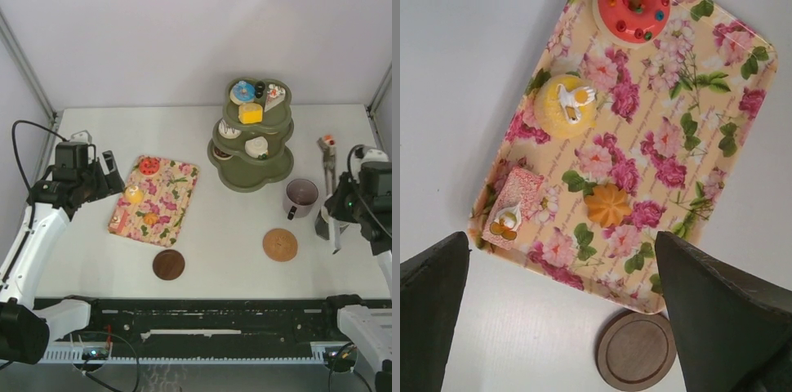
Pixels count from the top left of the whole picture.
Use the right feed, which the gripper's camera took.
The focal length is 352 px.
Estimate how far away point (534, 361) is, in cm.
34.2
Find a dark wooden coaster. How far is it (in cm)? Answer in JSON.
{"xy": [636, 349], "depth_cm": 36.0}
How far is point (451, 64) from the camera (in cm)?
29.6
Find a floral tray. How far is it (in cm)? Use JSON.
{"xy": [716, 106], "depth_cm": 35.0}
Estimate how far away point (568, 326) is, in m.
0.346
